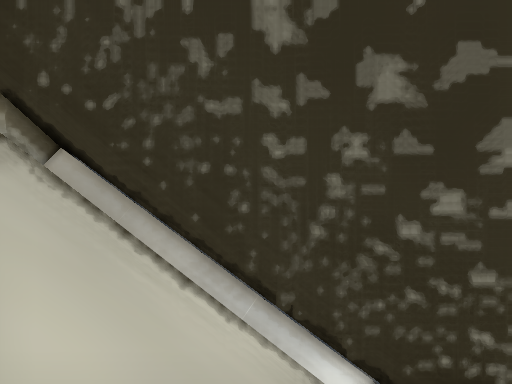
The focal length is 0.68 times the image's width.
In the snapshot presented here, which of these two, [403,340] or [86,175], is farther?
[86,175]

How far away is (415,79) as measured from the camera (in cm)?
10.9

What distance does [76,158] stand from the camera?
56.91 inches

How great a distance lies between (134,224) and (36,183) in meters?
1.19

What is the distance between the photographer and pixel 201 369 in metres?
0.08

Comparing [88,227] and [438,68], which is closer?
[438,68]

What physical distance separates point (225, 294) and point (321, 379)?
42.0 cm

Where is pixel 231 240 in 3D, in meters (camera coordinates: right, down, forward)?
(-0.042, 0.084, 0.613)

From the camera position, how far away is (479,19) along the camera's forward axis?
0.08 metres

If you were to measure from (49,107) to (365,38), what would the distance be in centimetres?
73.9

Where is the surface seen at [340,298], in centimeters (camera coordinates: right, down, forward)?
(10.4, 13.1, 43.8)

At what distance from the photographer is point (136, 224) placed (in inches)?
54.04

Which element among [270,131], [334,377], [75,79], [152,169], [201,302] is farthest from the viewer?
[334,377]

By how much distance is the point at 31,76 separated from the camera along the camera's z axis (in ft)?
1.76

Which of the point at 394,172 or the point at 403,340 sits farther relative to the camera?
the point at 403,340

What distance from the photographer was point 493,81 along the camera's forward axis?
0.09 m

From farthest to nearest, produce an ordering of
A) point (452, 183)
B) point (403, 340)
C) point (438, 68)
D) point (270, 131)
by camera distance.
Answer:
point (403, 340) → point (270, 131) → point (452, 183) → point (438, 68)

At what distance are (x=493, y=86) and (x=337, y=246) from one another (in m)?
0.20

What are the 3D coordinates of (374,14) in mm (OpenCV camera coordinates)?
(33, -50, 100)

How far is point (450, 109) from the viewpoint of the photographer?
0.11m

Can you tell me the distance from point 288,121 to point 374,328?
0.38m

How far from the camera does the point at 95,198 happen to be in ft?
4.65

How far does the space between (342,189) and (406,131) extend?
2.84 inches
